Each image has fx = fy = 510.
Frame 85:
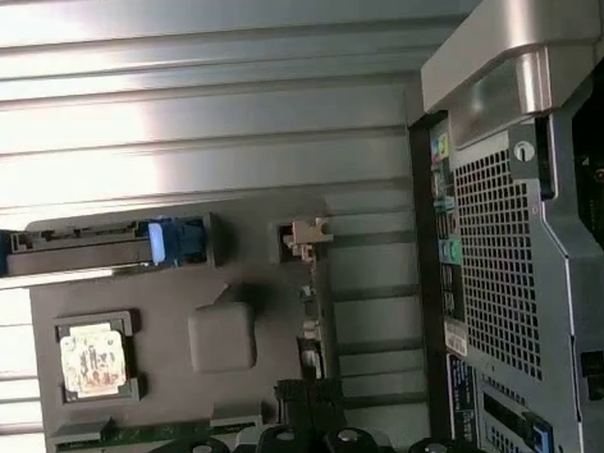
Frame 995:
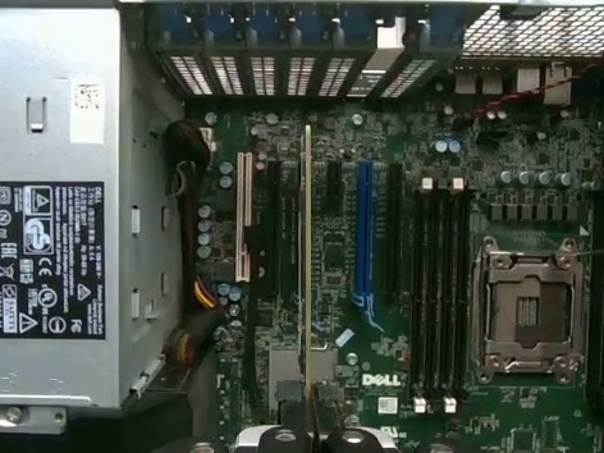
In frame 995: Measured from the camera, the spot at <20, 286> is 0.197 m away.
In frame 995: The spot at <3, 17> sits 0.192 m from the camera.
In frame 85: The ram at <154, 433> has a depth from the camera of 0.344 m.
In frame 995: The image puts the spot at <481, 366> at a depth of 0.353 m.
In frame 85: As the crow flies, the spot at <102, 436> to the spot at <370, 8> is 0.361 m.
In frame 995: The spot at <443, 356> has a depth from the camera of 0.351 m.
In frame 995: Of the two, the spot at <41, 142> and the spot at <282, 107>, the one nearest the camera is the spot at <41, 142>.
